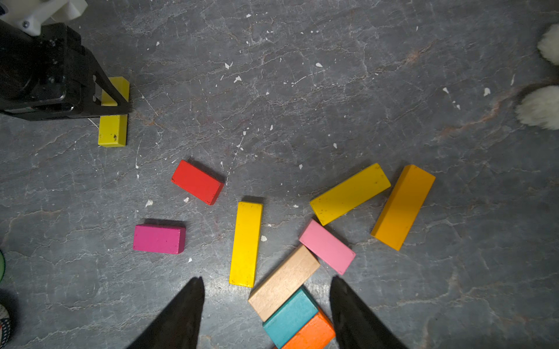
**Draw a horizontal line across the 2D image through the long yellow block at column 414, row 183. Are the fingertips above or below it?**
Below

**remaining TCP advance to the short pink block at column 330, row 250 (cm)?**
~10.5 centimeters

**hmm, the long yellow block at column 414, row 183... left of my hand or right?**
Right

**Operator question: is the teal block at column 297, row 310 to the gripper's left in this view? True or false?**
False

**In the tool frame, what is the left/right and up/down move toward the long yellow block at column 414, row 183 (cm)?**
Right: 16.5 centimeters / down: 2.2 centimeters

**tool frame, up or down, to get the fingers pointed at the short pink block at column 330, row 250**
Down

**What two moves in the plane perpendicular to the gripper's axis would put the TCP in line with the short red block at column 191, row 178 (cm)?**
Left: 10.2 centimeters / down: 2.6 centimeters

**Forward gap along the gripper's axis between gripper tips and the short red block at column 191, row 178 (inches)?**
~6.1 inches

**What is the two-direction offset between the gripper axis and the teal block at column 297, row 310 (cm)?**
Right: 3.0 centimeters / down: 14.2 centimeters

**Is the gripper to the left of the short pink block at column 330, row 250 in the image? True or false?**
True

